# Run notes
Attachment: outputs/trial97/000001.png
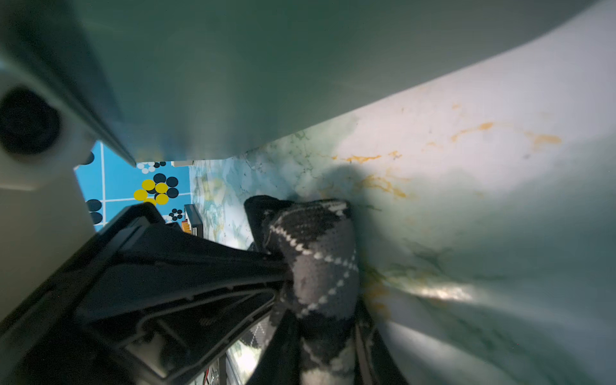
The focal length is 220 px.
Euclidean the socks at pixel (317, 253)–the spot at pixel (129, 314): 3.1 inches.
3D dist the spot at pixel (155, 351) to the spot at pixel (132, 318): 1.0 inches.
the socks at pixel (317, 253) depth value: 3.0 inches.
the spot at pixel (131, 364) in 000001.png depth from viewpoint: 3.6 inches.
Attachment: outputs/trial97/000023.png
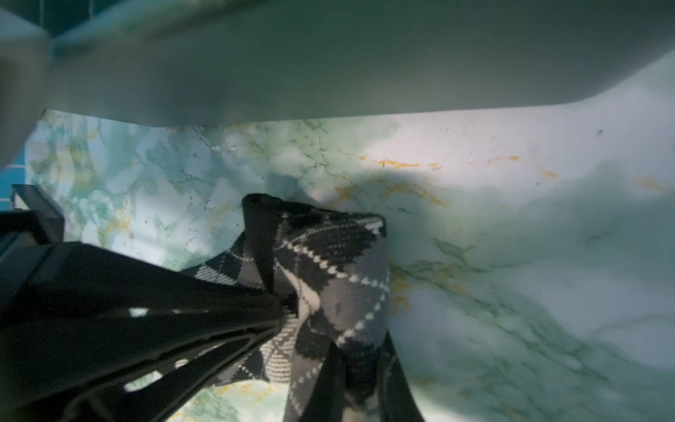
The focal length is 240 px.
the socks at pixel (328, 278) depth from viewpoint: 3.0 inches.
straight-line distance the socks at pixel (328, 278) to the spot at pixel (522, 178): 3.0 inches.
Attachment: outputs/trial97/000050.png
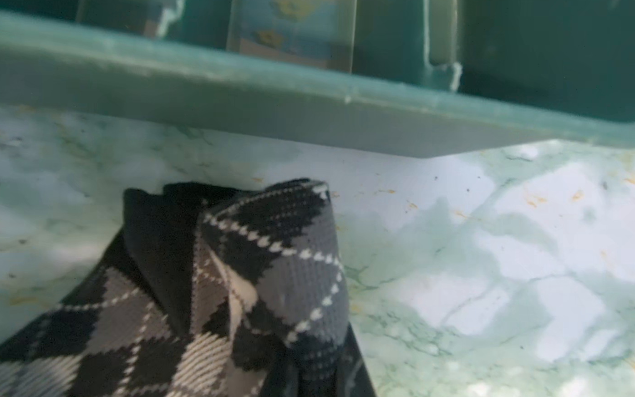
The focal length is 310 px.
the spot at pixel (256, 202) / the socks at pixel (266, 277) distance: 0.7 inches.
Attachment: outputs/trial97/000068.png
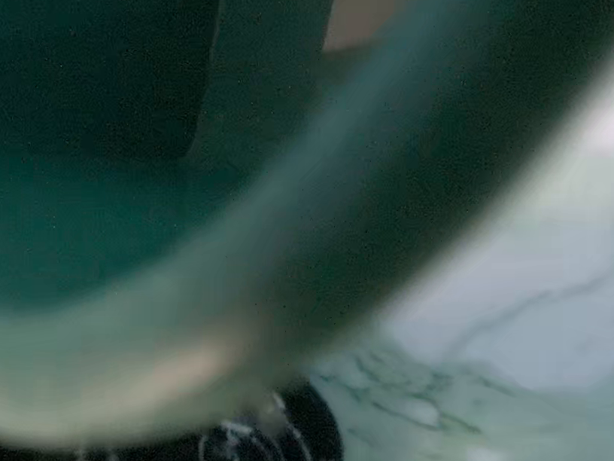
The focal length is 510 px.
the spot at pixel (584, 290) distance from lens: 3.5 inches.
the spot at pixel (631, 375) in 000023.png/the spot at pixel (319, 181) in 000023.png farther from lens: The spot at pixel (319, 181) in 000023.png.
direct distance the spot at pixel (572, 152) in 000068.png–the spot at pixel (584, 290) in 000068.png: 0.8 inches.
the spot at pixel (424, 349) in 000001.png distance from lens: 2.9 inches.
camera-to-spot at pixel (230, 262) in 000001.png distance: 3.9 inches.
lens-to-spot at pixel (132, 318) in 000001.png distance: 3.3 inches.
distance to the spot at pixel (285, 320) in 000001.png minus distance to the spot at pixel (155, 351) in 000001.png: -0.8 inches.
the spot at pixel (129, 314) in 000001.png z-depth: 3.3 inches.
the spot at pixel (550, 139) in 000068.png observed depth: 3.6 inches.
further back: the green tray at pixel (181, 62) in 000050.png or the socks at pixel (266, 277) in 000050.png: The socks.
